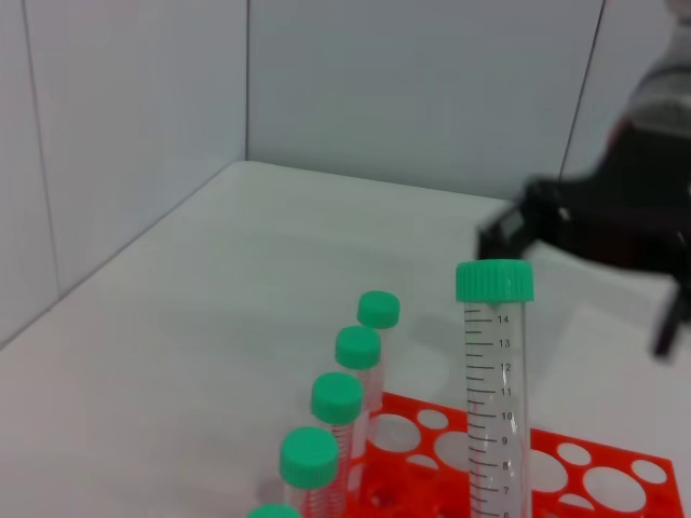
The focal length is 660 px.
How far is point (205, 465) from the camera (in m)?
0.371
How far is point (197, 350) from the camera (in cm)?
46.1
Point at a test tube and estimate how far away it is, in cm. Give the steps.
Position in the image: (308, 448)
Edge pixels: (281, 472), (336, 472)
Size in the image = 336 − 281 = 55 px
True size ≈ 1.9 cm
Depth = focal length × true size / size in the image = 660 × 1.9 / 55 = 22.8 cm
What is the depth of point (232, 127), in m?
0.758
